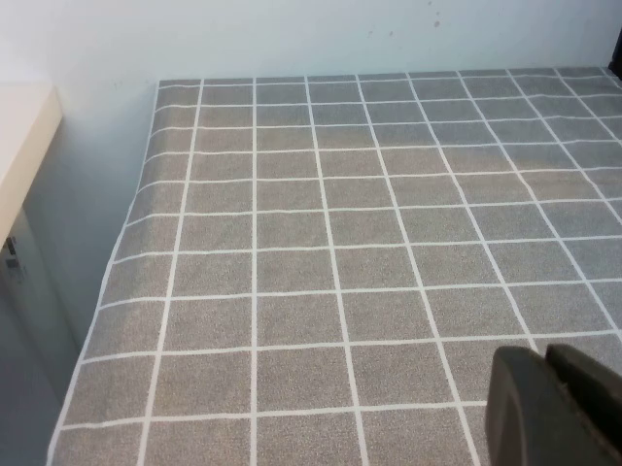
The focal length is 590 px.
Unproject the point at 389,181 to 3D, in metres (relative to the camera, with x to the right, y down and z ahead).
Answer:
(0.063, -0.046, 0.454)

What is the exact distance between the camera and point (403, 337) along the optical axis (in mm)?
335

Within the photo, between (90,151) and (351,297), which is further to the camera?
(90,151)

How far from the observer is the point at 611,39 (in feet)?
1.940

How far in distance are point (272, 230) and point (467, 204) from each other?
0.475ft

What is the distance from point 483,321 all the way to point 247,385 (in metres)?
0.142

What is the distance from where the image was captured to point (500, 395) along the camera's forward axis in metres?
0.097

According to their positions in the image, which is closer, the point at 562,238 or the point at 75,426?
the point at 75,426

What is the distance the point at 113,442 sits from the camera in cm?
28.5

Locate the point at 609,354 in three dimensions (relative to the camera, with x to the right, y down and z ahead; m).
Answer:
(0.166, 0.063, 0.325)

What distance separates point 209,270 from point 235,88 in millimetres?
255

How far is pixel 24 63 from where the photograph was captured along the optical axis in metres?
0.531

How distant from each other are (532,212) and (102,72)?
39.4cm

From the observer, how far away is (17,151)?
0.461m

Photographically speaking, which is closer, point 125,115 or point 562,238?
point 562,238

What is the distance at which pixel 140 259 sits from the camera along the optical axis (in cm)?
38.2

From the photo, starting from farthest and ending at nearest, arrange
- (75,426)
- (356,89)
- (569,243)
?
(356,89)
(569,243)
(75,426)

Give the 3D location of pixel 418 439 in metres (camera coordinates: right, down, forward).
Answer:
(0.054, 0.096, 0.286)

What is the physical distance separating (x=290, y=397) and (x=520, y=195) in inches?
9.64

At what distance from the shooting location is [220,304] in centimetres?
35.4

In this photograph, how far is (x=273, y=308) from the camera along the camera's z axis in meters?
0.352

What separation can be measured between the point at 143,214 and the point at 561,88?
410mm

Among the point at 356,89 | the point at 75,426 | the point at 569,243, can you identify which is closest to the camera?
the point at 75,426
